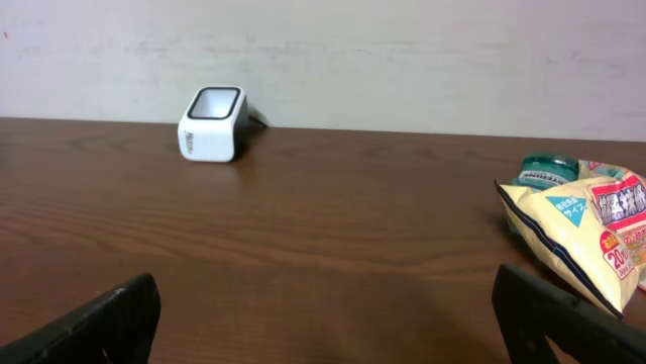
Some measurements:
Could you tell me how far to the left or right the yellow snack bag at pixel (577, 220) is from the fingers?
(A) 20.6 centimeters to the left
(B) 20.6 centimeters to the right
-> B
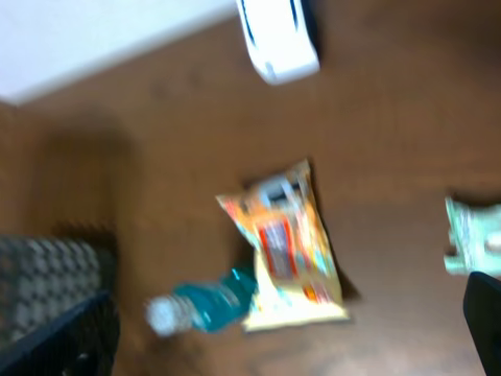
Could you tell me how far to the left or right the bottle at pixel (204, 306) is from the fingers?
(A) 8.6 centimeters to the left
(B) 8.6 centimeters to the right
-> A
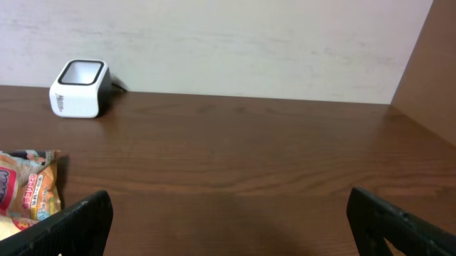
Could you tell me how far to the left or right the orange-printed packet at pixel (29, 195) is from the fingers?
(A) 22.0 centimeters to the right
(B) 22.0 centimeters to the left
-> B
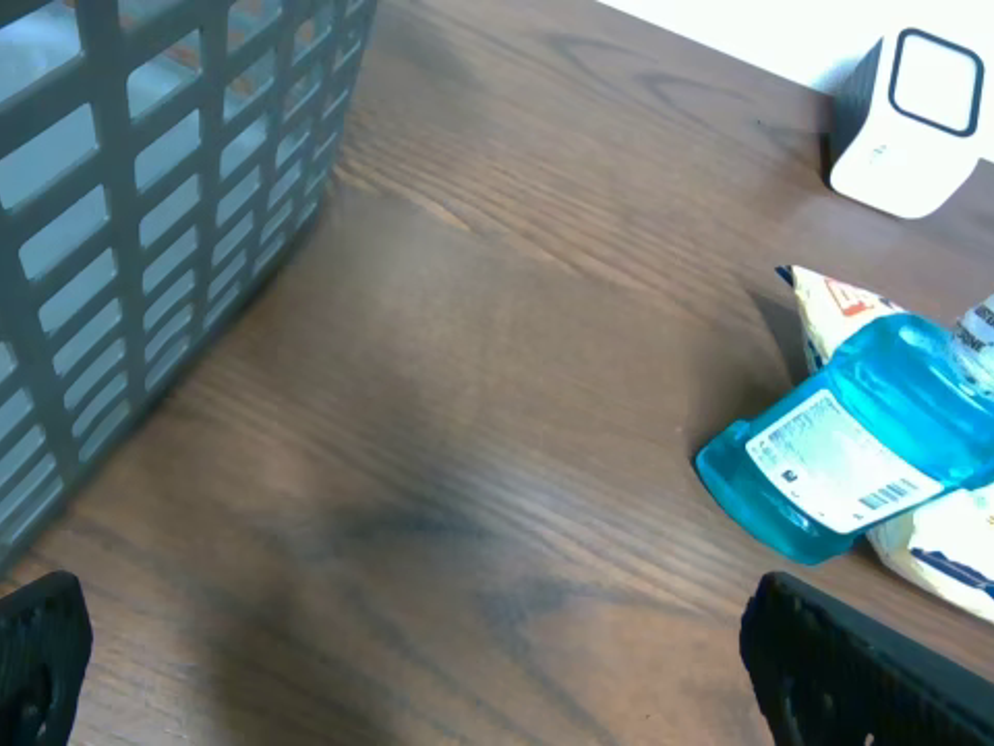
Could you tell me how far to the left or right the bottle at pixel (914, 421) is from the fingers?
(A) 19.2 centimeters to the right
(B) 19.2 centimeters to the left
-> A
